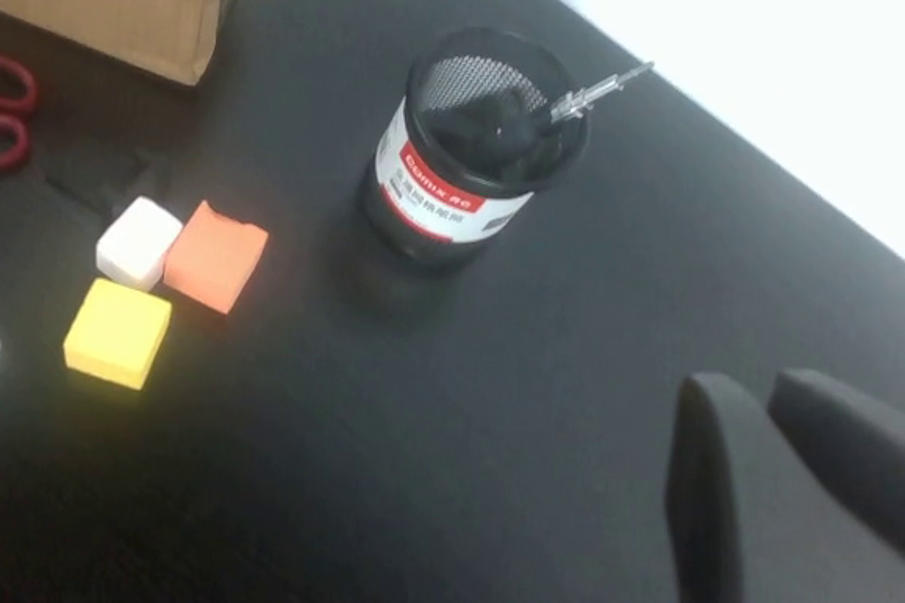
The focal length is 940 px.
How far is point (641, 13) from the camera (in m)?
0.589
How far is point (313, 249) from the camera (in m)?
0.494
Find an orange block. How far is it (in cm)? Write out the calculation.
Pixel: (211, 261)
Endpoints: (192, 298), (231, 219)
Apparent size = √((231 − 192)² + (298 − 219)²) = 88 px
Physical size ≈ 4.2 cm
Depth = focal length × physical size / apparent size = 940 × 4.2 / 88 = 44.9 cm
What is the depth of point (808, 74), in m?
0.555
